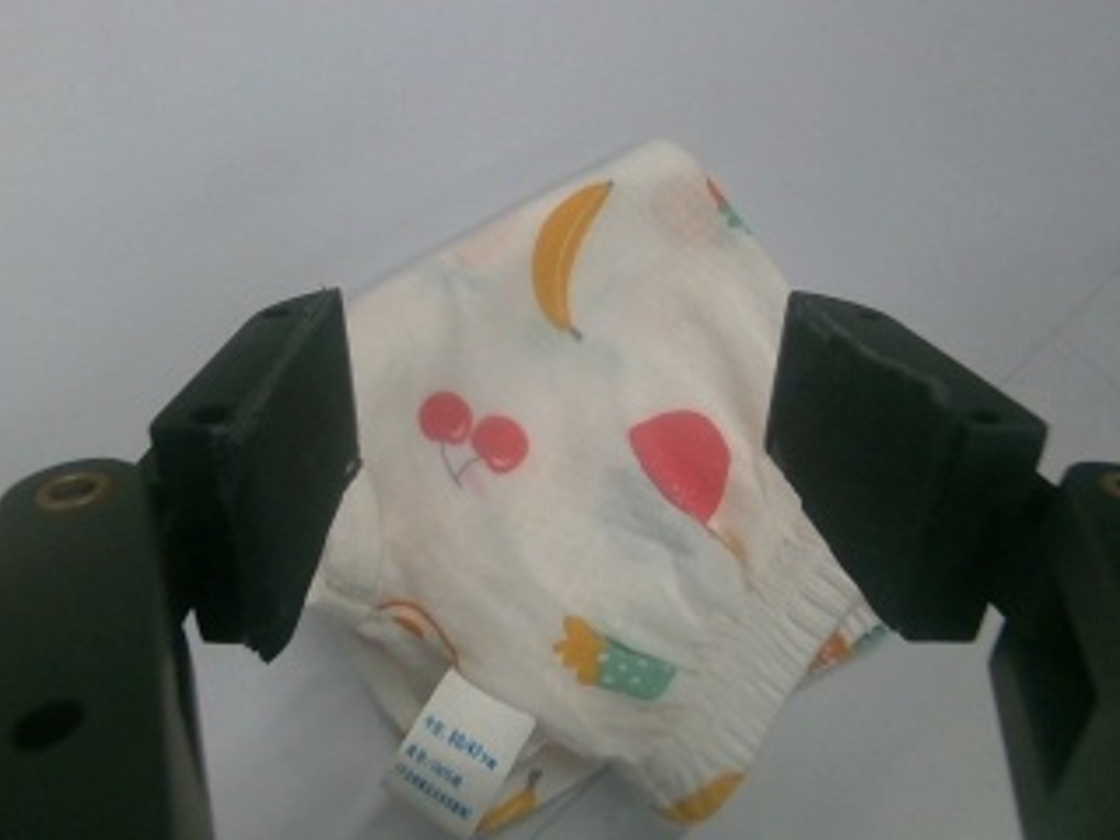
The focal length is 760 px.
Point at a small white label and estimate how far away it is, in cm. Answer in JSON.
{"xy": [467, 733], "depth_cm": 14.8}
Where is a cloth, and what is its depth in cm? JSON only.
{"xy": [579, 554], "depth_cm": 17.9}
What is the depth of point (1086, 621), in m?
0.06
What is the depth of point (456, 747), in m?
0.15
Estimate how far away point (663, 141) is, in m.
0.23
